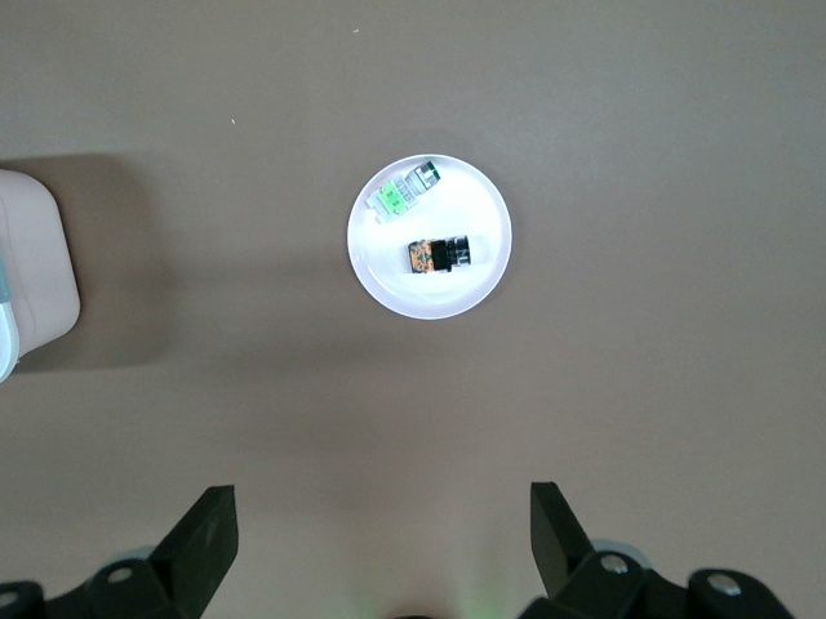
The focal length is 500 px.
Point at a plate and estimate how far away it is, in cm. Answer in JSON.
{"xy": [445, 290], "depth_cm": 58.9}
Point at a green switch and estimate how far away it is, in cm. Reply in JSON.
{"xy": [403, 191], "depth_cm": 54.0}
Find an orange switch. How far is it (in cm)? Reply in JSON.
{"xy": [438, 255], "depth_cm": 55.6}
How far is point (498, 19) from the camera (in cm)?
52.4
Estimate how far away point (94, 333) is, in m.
0.621
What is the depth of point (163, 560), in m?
0.113
